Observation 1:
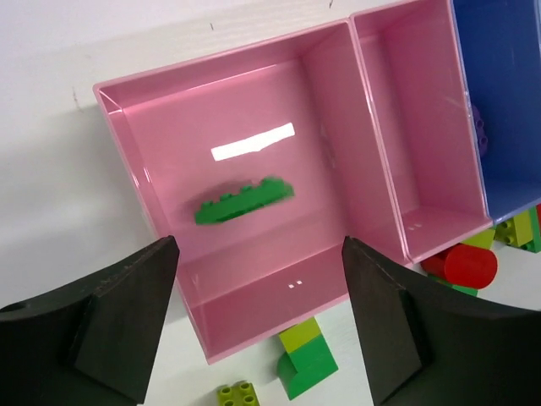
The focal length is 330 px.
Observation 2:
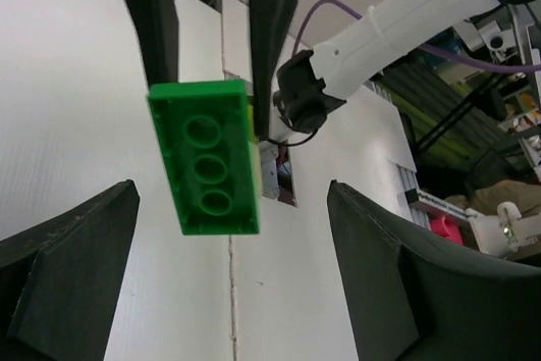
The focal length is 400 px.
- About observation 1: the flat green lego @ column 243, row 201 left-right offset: 0.012 m left
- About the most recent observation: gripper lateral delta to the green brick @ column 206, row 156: 0.008 m left
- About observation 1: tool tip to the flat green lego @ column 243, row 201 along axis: 0.058 m
